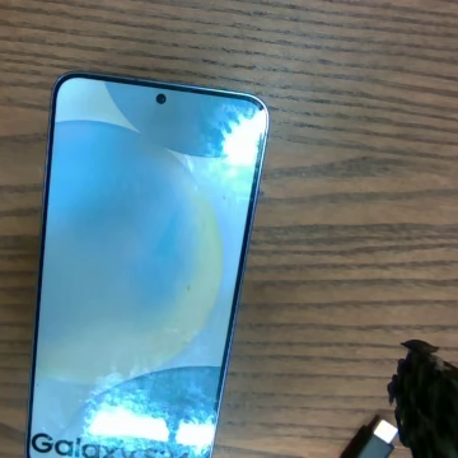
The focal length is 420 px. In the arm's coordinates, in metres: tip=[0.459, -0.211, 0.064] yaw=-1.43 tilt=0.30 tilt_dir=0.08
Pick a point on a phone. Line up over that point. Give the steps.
Phone: pixel (154, 158)
Going straight down, the gripper lands at: (166, 296)
Error right in the image ~ -0.004 m
Error up in the image ~ 0.050 m
Image right, in the arm's axes = (cos(yaw), sin(yaw)) = (cos(-1.43), sin(-1.43)) = (0.140, -0.990)
Image up, in the arm's axes = (-sin(yaw), cos(yaw)) = (0.990, 0.140)
Move = error right * image right + error up * image up = -0.004 * (0.140, -0.990) + 0.050 * (0.990, 0.140) = (0.049, 0.011) m
New position = tip + move = (0.459, -0.211) + (0.049, 0.011) = (0.508, -0.200) m
Length of the move = sqrt(0.049**2 + 0.011**2) = 0.050 m
Lined up before moving (within 0.02 m)? 0.050 >= 0.02, so no
